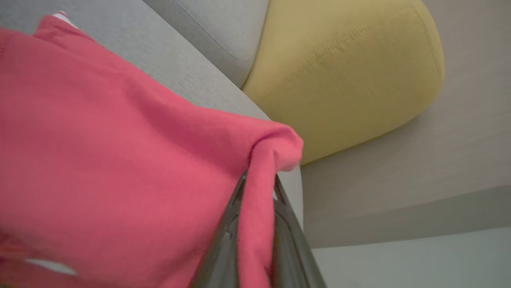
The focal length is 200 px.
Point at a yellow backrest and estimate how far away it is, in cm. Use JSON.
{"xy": [343, 67], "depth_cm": 37.6}
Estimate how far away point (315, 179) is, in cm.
58.8
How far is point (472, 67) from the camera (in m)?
0.43
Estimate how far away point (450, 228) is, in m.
0.41
